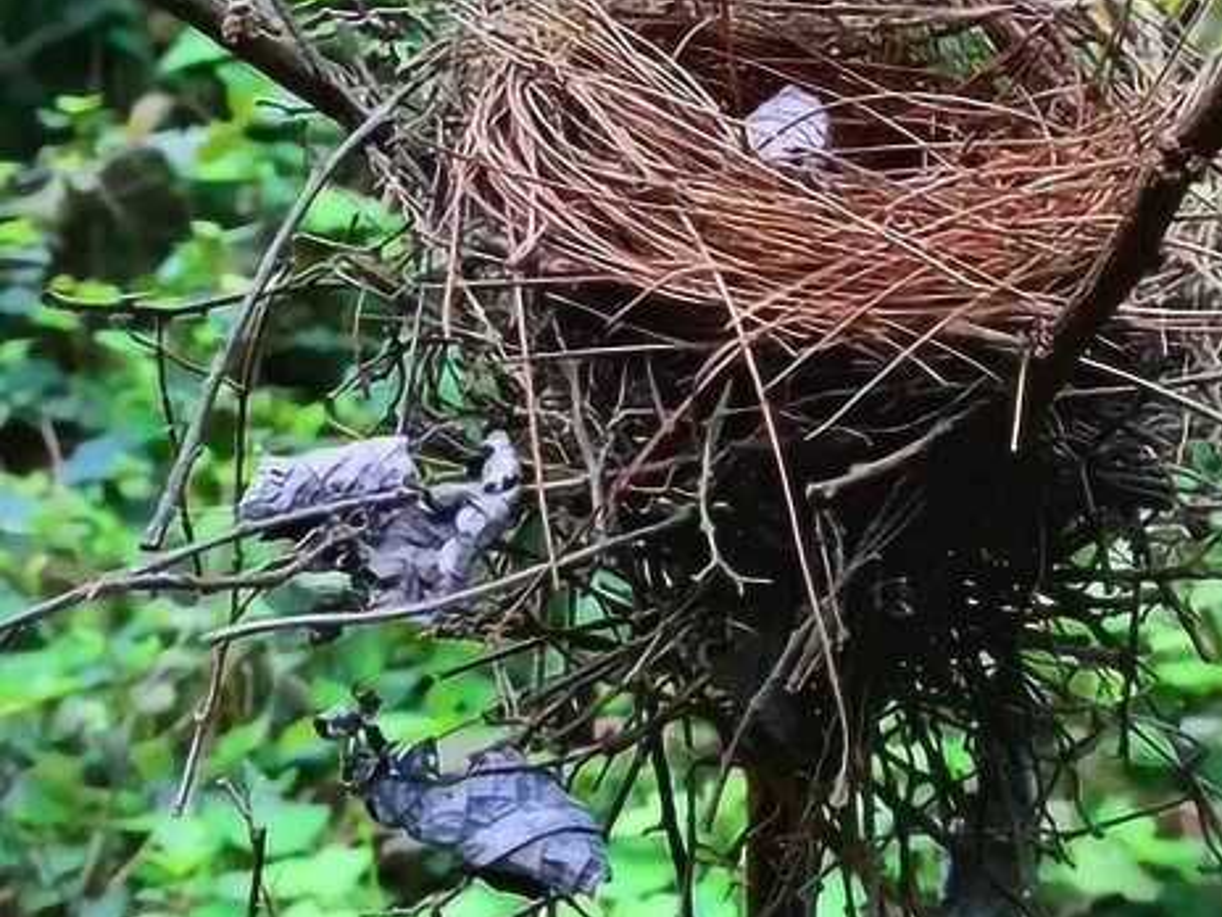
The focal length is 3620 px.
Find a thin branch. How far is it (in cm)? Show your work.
Location: (451, 596)
Edges: (204, 639), (693, 512)
Size in pixels = √((693 − 204)² + (639 − 512)²) = 505 px
Real size ≈ 7.6 cm
Depth = focal length × real size ÷ size in pixels = 3620 × 7.6 ÷ 505 = 54.5 cm
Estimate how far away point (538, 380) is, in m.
0.581
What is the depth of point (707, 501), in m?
0.548
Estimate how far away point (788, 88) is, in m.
0.700
